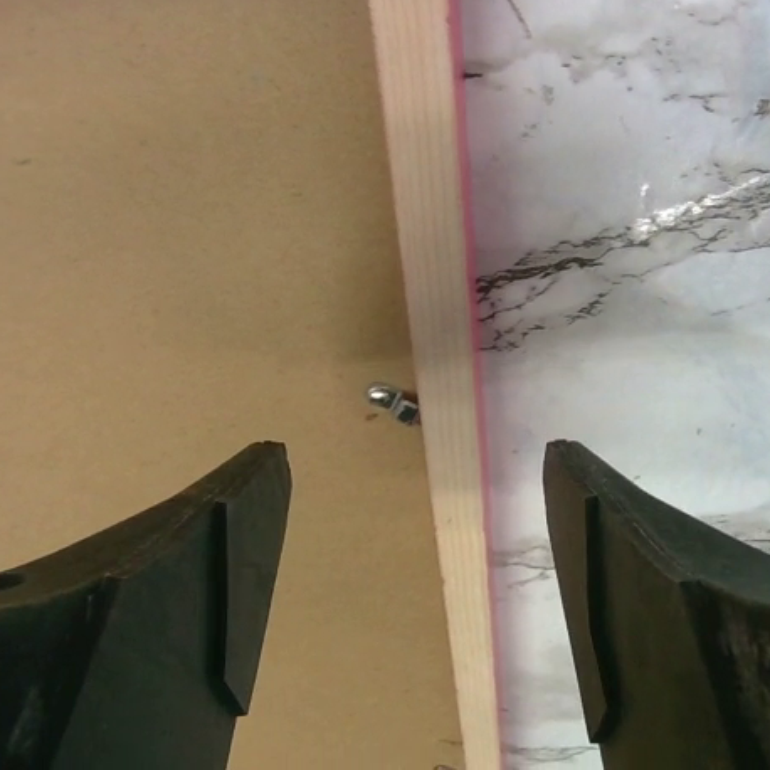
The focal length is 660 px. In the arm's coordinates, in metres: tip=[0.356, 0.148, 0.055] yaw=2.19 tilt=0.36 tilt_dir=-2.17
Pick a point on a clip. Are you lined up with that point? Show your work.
Clip: pixel (389, 400)
Spot straight below the gripper: (433, 390)
Gap right in the picture ≈ -0.013 m
Gap up in the picture ≈ -0.008 m
Picture right, in the arm's axes = (cos(yaw), sin(yaw)) = (cos(2.19), sin(2.19)) = (-0.580, 0.814)
Picture up, in the arm's axes = (-sin(yaw), cos(yaw)) = (-0.814, -0.580)
Move = gap right × picture right + gap up × picture up = -0.013 × (-0.580, 0.814) + (-0.008) × (-0.814, -0.580) = (0.014, -0.006) m
New position = tip + move = (0.356, 0.148) + (0.014, -0.006) = (0.370, 0.142) m
Length of the move = √(0.014² + (-0.006)²) = 0.015 m
Lined up (within 0.02 m)? 0.015 < 0.02, so yes
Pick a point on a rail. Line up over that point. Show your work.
Rail: pixel (424, 180)
Spot straight below the gripper: (433, 390)
Gap right in the picture ≈ -0.001 m
Gap up in the picture ≈ 0.054 m
Picture right, in the arm's axes = (cos(yaw), sin(yaw)) = (cos(2.19), sin(2.19)) = (-0.580, 0.814)
Picture up, in the arm's axes = (-sin(yaw), cos(yaw)) = (-0.814, -0.580)
Move = gap right × picture right + gap up × picture up = -0.001 × (-0.580, 0.814) + 0.054 × (-0.814, -0.580) = (-0.043, -0.032) m
New position = tip + move = (0.356, 0.148) + (-0.043, -0.032) = (0.313, 0.116) m
Length of the move = √((-0.043)² + (-0.032)²) = 0.054 m
Lined up before the move (within 0.02 m)? 0.054 ≥ 0.02, so no
